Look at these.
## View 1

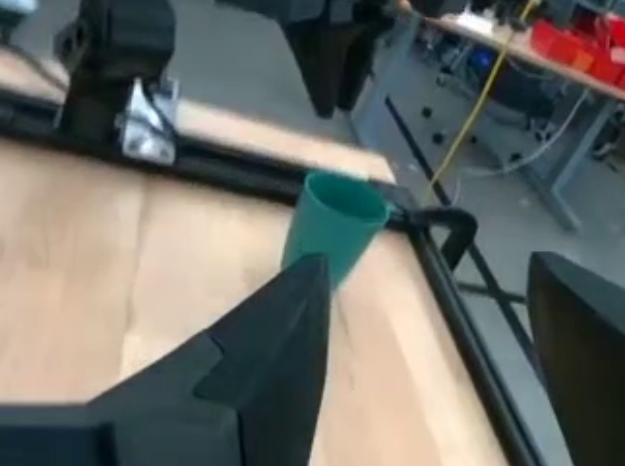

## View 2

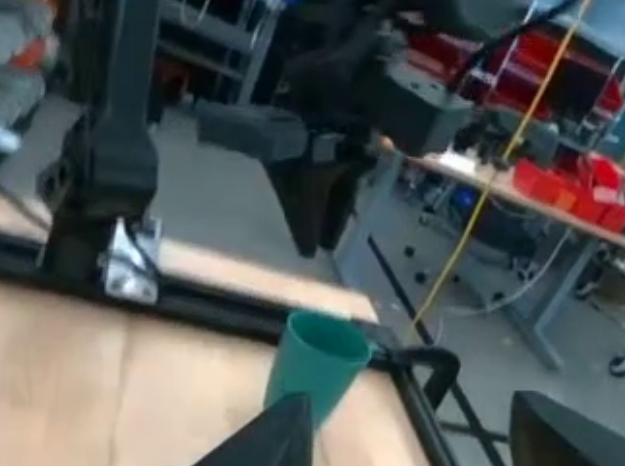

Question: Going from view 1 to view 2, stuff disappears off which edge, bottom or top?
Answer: bottom

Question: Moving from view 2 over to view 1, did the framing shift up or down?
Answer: down

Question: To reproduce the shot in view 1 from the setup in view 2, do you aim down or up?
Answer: down

